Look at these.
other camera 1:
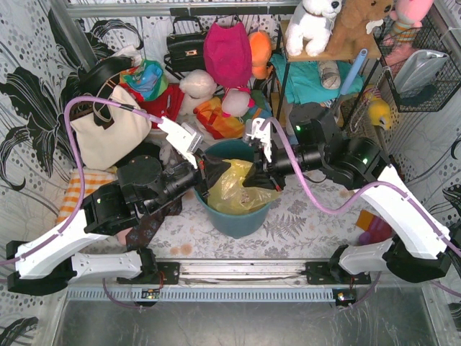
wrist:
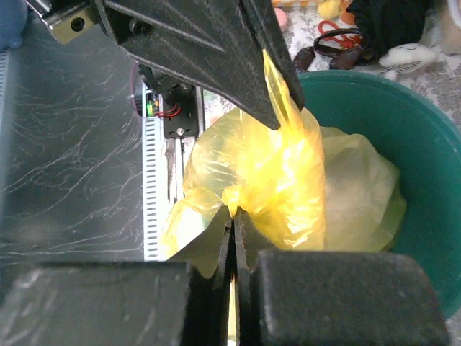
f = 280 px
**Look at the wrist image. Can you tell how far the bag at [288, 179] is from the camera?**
5.3 in, roughly.

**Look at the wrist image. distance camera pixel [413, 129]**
Roughly 10.8 in.

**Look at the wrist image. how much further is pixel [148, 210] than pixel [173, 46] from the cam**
Estimated 17.3 in.

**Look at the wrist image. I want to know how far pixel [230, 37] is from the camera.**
3.8 in or so.

